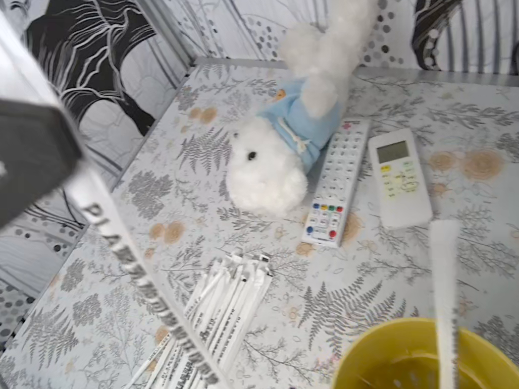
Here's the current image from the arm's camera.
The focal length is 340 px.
[request] Suppose the yellow cup and the soft toy swapped spots. In the image, which side of the soft toy would the yellow cup then be on: right or left?
[reply] left
[request] To drag the soft toy away from the yellow cup, should I pull it rightward in the picture?
[reply] no
[request] Which direction, left or right, would you tug the long remote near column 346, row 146 to get it nearer the middle of the image?
[reply] left
[request] Suppose a lens blur is added that grows stronger with distance from the camera. Which of the soft toy or the yellow cup would be less blurred?
[reply] the yellow cup
[request] Reading the picture upward from its lower edge, which comes last, the soft toy or the yellow cup?
[reply] the soft toy
[request] To protect a centred gripper from the long remote, on which side should a bumper pad go, left or right?
[reply] right
